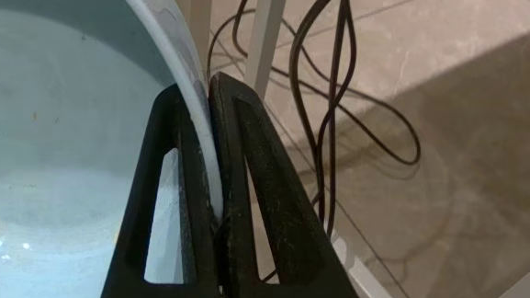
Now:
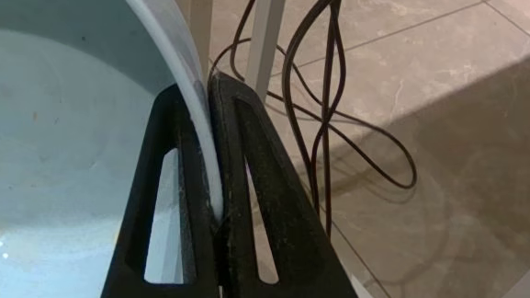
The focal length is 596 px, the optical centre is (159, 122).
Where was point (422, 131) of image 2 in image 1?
[427, 106]
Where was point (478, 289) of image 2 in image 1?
[480, 266]
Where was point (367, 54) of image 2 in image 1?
[372, 26]
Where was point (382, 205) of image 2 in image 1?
[385, 181]
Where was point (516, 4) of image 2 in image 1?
out of view
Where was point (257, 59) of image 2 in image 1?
[261, 34]
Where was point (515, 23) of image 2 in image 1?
out of view
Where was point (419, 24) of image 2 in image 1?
out of view
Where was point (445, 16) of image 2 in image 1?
out of view
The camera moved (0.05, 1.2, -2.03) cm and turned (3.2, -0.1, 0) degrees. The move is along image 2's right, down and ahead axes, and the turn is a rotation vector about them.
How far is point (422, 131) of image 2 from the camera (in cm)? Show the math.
Match in image 1: (427, 106)
Lens distortion: small
Without the rotation = (427, 106) rotated by (-3.2, 0.1, 0) degrees = (428, 139)
Shift in y = 139 - 131 = 8 px, too small to triangulate
Estimated depth: about 101.0 cm
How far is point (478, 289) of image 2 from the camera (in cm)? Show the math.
Match in image 1: (480, 266)
Lens distortion: small
Without the rotation = (480, 266) rotated by (-3.2, 0.1, 0) degrees = (486, 302)
Shift in y = 302 - 289 = 13 px
Pixels from centre = 302 - 122 = 180 px
Depth = (focal length * move down - pixels from centre * move ahead) / shift = (596 * 1.2 - 180 * (-2.03)) / 13 = (715.2 - (-365.4)) / 13 = 1080.6 / 13 = 83.1 cm
